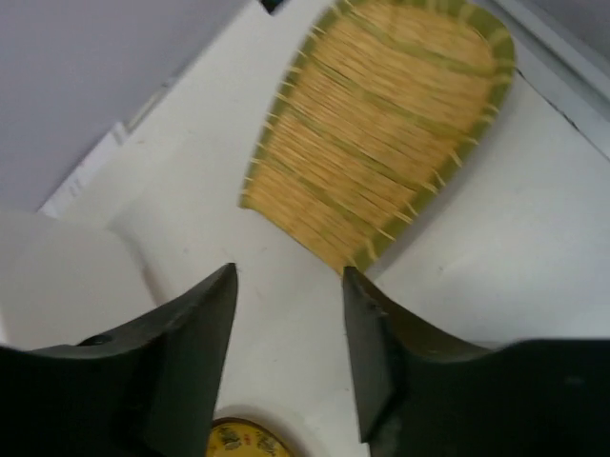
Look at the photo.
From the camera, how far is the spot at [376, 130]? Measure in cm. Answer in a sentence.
The camera is separated from the spot at [376, 130] by 27.9 cm.
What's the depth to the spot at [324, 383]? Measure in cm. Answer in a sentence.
Judging by eye, the spot at [324, 383] is 29.8 cm from the camera.
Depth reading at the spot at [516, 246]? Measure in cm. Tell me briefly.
The depth at the spot at [516, 246] is 24.4 cm.
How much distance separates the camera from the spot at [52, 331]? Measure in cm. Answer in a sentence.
The camera sees the spot at [52, 331] at a depth of 26.3 cm.
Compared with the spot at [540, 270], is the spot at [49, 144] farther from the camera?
yes
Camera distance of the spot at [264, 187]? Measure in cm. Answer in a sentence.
Seen from the camera, the spot at [264, 187] lies at a depth of 31.5 cm.
